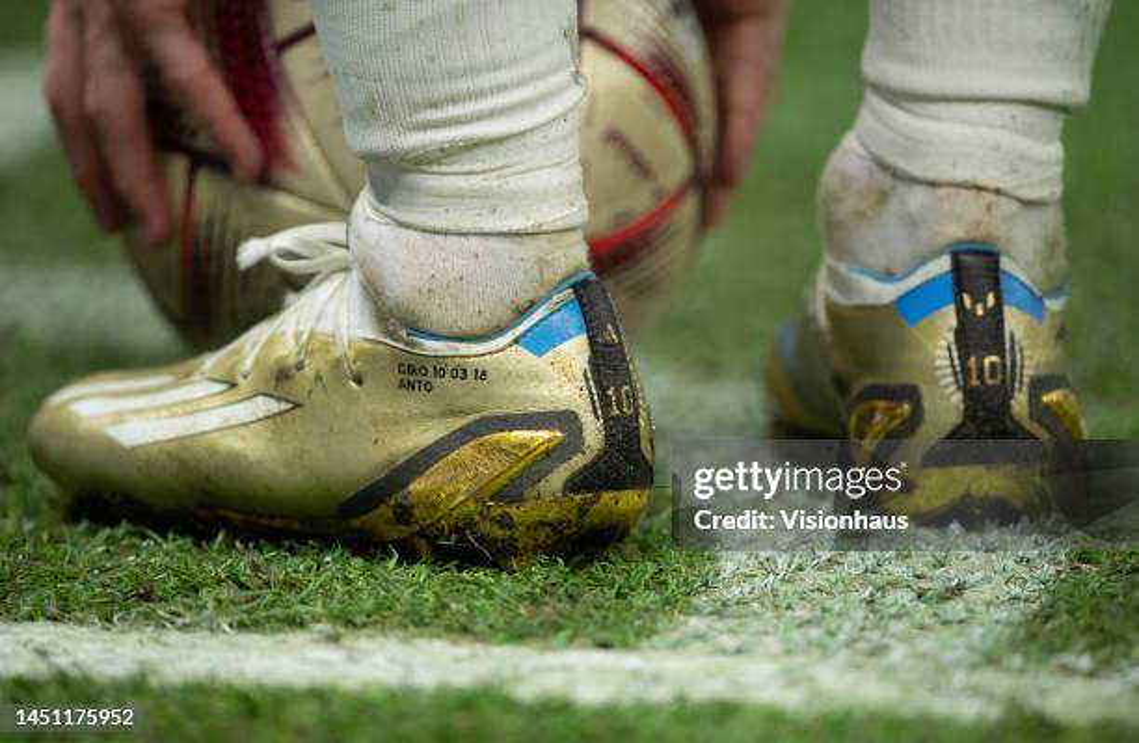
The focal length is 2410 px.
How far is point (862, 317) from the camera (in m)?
1.155
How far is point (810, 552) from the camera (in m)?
1.084
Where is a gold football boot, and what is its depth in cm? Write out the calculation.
Position in the image: (373, 421)
Opposite edges: (38, 421), (646, 427)
Apparent size = √((646 - 38)² + (427 - 421)²) = 608 px
Real size ≈ 27.0 cm
Distance from the camera = focal length × real size / apparent size = 2410 × 27.0 / 608 = 107.0 cm
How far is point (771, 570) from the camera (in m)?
1.059
